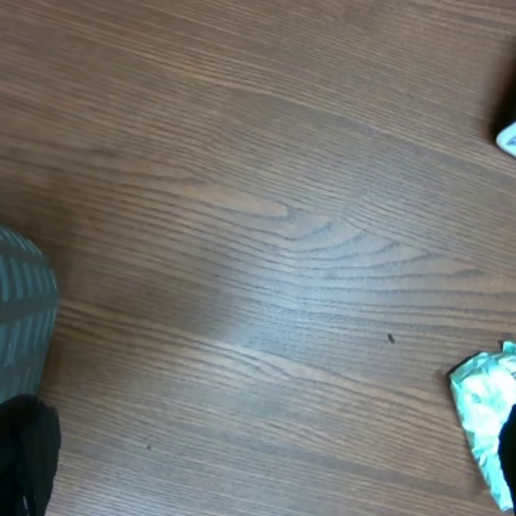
With respect to the gripper tips, the lateral displacement of the teal packet is 186 millimeters to the right.
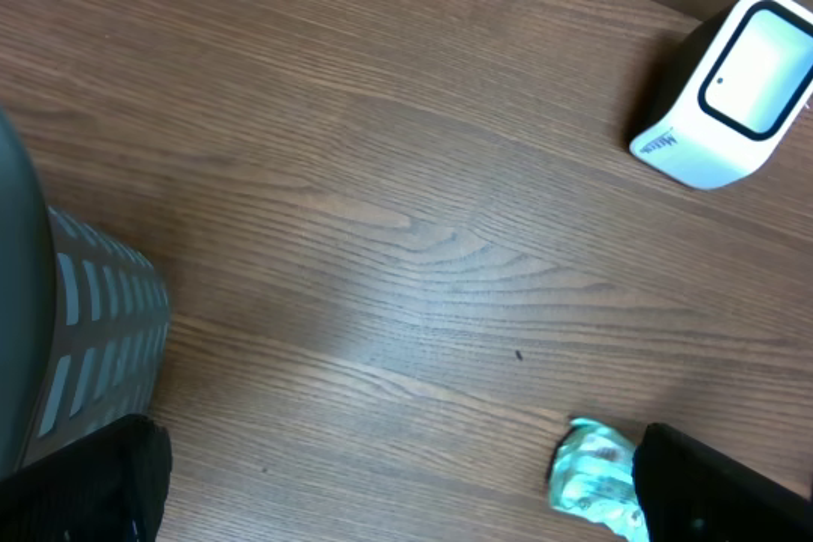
With respect to the gripper tips, the lateral displacement of the white barcode scanner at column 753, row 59 is 263 millimeters to the right.
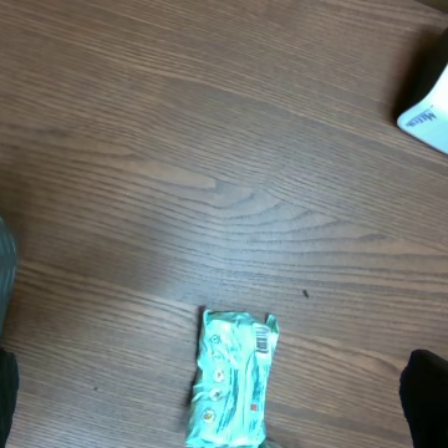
With respect to the gripper tips, the lateral displacement of the teal packet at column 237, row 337 is 30 millimeters to the right.
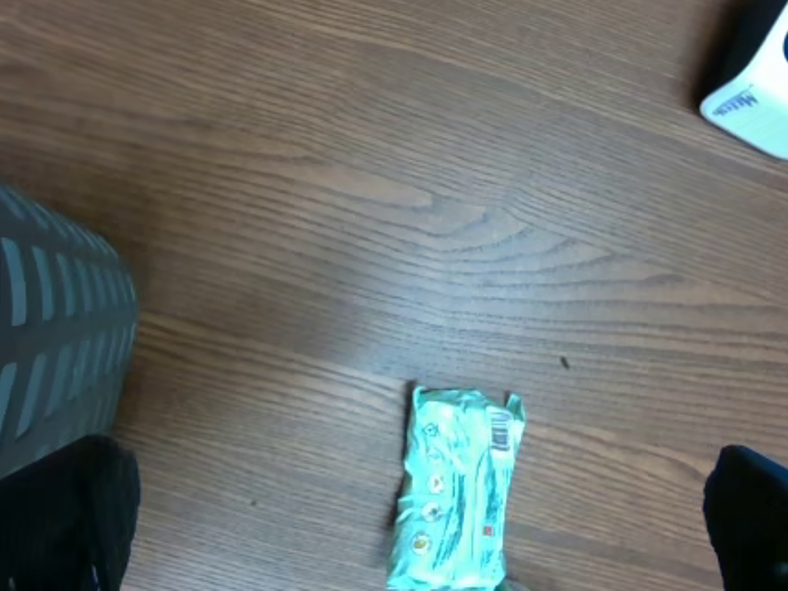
With respect to the gripper tips, the lateral displacement of the teal packet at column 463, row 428 is 30 millimeters to the right.
